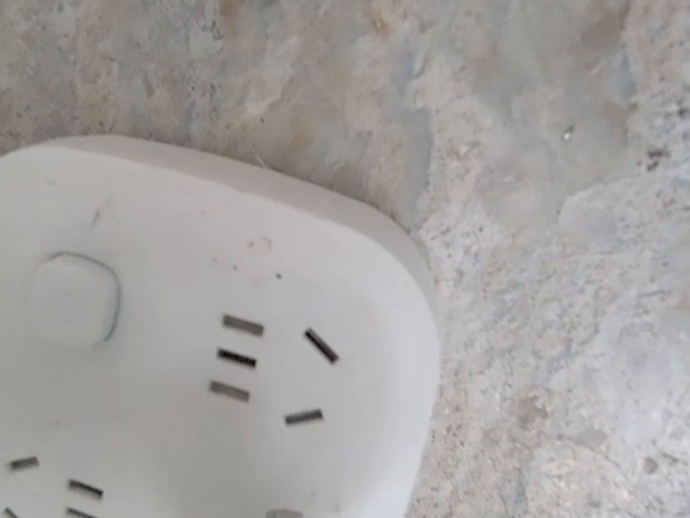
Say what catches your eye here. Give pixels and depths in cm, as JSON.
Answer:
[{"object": "white socket block", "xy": [166, 289], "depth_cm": 11.6}, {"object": "tabletop", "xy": [681, 475], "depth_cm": 14.8}]

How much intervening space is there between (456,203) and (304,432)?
0.053 metres

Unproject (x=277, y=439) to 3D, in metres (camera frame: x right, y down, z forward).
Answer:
(-0.013, 0.031, 0.121)

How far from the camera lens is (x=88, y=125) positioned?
14.2cm

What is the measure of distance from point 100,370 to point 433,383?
0.062 meters

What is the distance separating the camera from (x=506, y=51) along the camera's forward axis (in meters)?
0.132

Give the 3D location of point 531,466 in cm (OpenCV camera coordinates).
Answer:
(3.9, 4.3, 15.1)

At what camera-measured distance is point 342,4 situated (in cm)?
13.2

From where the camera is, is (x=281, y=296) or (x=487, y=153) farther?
(x=487, y=153)

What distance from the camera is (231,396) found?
120 mm

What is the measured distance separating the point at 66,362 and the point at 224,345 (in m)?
0.032

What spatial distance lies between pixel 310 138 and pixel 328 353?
0.045 m

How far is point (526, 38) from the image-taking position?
131 millimetres

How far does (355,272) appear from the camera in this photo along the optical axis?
112mm

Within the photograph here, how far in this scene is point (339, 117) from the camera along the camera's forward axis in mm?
137

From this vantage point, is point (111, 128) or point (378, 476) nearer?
point (378, 476)

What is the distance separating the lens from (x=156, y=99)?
0.139 m
